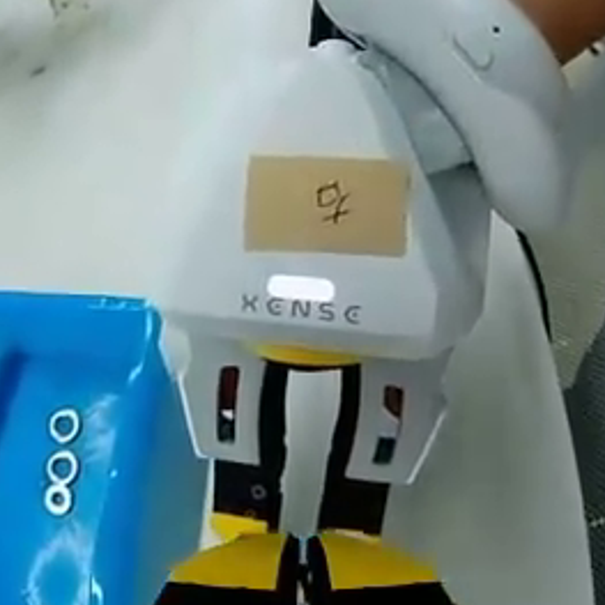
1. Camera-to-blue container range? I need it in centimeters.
I'd estimate 18.3 centimetres.
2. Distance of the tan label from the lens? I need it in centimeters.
The depth is 7.6 centimetres.
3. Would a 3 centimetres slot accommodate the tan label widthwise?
yes
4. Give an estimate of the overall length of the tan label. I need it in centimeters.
Looks like 2.5 centimetres.
